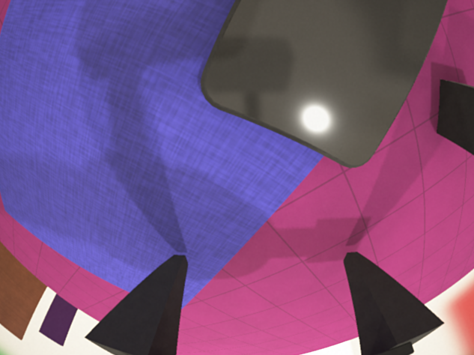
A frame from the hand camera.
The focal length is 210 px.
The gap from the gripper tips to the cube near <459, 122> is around 121 millimetres.
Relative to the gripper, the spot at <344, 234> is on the right.
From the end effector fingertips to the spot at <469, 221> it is 188 millimetres.
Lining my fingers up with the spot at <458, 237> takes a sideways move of 185 millimetres to the right.
